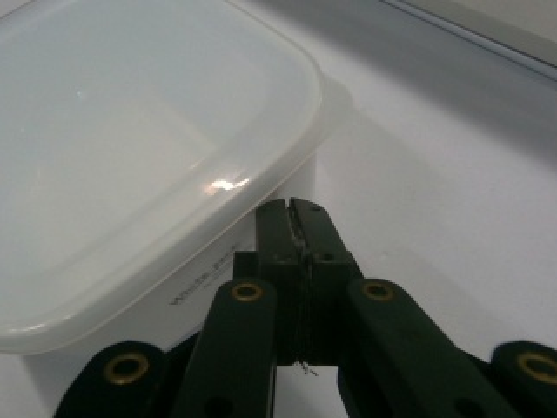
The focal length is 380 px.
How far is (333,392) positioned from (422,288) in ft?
0.157

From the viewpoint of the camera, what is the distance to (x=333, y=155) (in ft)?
0.555

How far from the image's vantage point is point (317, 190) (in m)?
0.162

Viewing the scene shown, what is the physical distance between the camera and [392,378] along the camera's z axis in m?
0.054

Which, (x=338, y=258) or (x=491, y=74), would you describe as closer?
(x=338, y=258)

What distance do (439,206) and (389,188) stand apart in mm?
20

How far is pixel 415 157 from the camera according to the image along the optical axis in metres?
0.165

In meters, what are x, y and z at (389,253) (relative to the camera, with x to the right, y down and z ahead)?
(0.041, 0.017, 0.146)

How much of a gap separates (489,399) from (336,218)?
108 mm

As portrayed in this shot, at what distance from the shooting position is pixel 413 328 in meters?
0.063

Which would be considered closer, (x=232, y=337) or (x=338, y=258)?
(x=232, y=337)

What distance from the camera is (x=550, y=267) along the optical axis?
138mm

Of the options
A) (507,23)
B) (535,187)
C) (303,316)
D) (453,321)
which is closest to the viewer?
(303,316)

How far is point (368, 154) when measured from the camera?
168 mm

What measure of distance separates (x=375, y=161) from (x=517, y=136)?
0.198 ft

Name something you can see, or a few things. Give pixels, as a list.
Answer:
- box (86, 157)

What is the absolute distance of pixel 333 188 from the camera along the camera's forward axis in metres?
0.161

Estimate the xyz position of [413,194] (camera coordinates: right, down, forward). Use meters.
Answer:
(0.054, -0.006, 0.157)
